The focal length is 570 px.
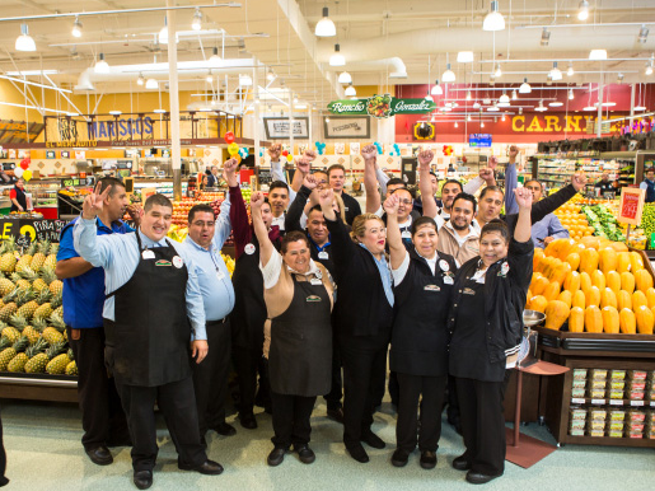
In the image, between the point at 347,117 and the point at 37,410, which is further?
the point at 347,117

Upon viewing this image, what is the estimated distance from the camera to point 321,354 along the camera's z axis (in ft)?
11.4

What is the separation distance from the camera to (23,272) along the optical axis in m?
4.57

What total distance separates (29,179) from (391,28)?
11.6m

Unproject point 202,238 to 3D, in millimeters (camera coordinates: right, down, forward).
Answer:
(-773, -43, 3542)

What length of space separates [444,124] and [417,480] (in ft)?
105

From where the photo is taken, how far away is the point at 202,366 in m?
3.68

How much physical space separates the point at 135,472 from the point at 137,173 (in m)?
17.2

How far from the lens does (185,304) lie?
3333mm

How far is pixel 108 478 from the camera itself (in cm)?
345

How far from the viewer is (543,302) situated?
398 centimetres

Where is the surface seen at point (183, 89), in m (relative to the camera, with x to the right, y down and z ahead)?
(-7.52, -8.15, 29.87)

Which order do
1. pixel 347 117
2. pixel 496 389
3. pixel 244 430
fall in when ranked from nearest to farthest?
pixel 496 389 < pixel 244 430 < pixel 347 117

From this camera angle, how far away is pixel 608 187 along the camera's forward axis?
13.1 m

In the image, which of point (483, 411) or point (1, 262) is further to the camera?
point (1, 262)

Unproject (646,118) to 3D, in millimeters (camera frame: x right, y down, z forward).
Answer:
(13315, -5278, 23837)

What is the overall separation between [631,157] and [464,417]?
36.8 ft

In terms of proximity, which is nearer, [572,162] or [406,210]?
[406,210]

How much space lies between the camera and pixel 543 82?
28.6 m

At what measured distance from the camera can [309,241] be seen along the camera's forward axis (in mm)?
3971

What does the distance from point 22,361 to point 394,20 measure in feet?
48.2

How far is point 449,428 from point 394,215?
182cm

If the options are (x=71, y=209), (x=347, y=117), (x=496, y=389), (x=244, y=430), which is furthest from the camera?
(x=347, y=117)
